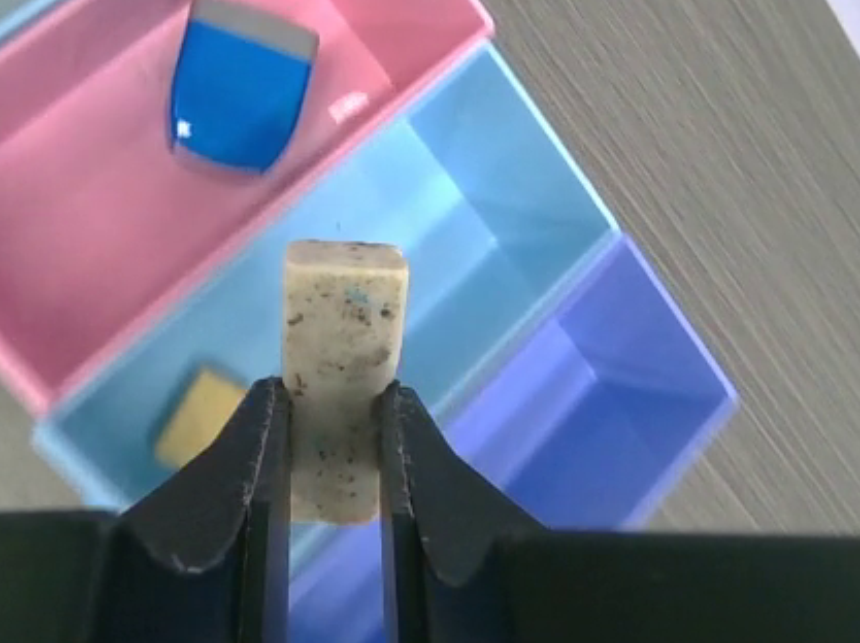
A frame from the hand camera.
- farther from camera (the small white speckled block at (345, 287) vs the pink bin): the pink bin
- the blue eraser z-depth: 25.8 centimetres
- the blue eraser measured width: 4.1 centimetres
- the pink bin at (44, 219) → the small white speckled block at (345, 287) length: 16.6 centimetres
